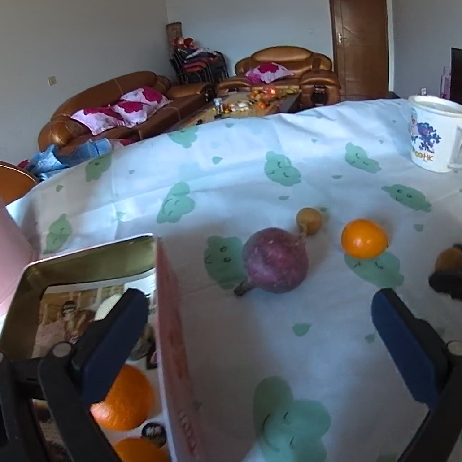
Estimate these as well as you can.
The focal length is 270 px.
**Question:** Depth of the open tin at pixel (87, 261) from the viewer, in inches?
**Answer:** around 8.3 inches

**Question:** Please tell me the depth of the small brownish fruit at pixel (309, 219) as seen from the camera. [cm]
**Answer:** around 25.5 centimetres

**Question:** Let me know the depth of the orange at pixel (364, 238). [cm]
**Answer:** around 21.4 centimetres

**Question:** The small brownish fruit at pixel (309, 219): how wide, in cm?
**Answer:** around 2.7 centimetres

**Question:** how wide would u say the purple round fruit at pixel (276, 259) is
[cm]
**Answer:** around 4.7 centimetres

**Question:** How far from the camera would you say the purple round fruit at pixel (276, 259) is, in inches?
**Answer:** around 7.3 inches

